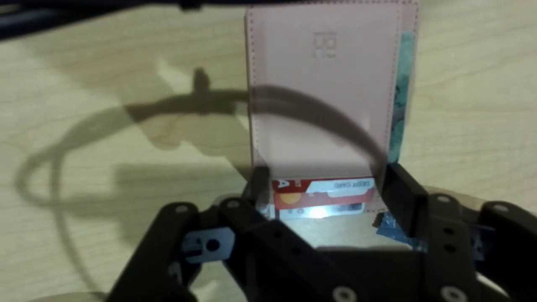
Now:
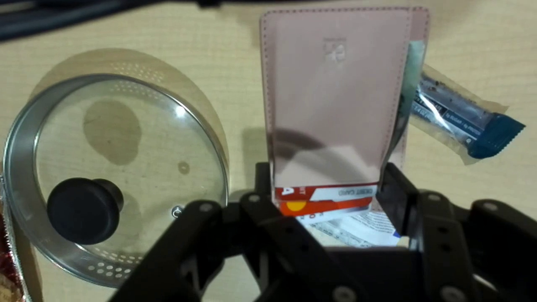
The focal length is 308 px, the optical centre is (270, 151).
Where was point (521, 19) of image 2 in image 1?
out of view
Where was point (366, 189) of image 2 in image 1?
moved
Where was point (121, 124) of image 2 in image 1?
out of view
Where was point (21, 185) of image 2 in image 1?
out of view
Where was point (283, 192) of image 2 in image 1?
moved
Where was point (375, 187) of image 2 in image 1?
moved
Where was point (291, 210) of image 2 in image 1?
moved
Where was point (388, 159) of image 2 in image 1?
moved
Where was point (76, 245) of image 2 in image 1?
out of view
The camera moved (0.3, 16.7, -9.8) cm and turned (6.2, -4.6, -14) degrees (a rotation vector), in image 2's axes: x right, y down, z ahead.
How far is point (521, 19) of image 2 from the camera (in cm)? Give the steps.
Match in image 1: out of view, so can't triangulate
Estimated depth ≈ 26.0 cm
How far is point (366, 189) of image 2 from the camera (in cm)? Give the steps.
Match in image 1: it moved, so can't triangulate
Estimated depth ≈ 16.2 cm
